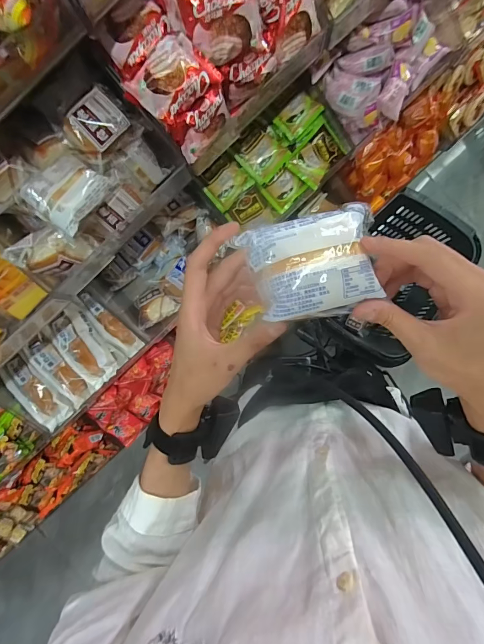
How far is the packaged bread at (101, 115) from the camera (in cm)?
52.6
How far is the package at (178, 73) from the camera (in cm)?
47.1
